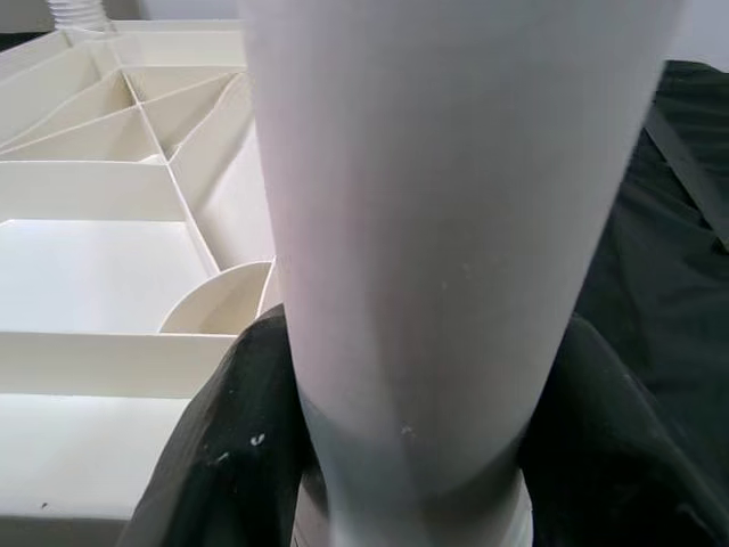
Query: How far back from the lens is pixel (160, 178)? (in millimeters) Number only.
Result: 264
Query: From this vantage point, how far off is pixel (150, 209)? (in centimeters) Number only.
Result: 25.7
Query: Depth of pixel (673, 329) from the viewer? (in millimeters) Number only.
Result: 200
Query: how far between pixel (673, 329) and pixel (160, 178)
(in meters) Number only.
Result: 0.272
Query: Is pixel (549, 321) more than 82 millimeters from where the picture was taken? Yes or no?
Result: no
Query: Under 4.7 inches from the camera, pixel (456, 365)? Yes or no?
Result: yes
